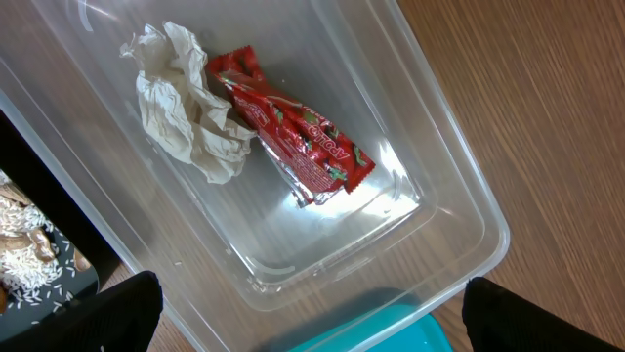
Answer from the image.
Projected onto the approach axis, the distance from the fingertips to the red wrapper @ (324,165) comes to 0.135 metres.
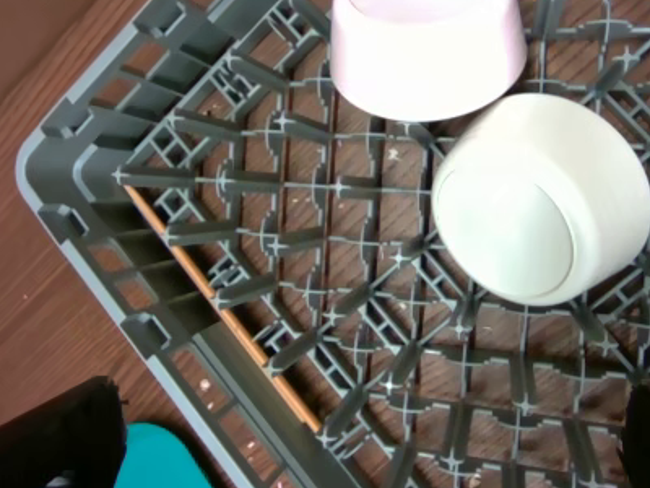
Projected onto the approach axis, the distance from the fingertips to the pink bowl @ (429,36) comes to 0.205 metres.
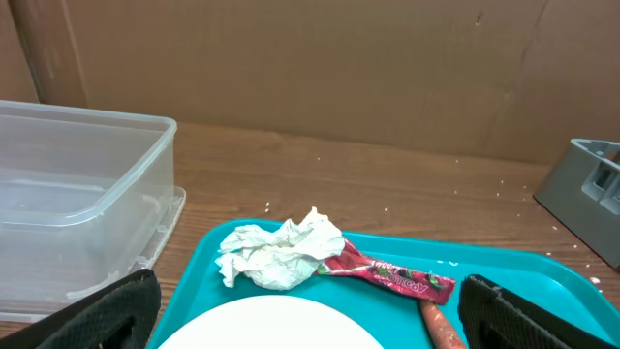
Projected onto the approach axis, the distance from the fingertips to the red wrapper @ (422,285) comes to 0.140 metres.
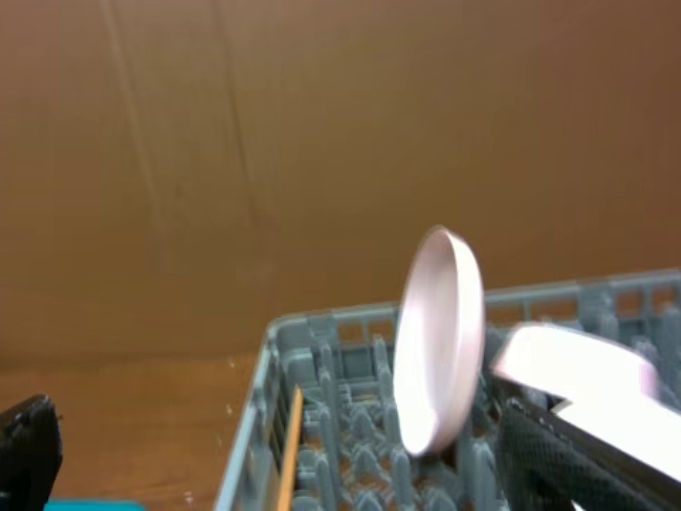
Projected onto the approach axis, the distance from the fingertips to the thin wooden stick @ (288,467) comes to 0.214 metres.
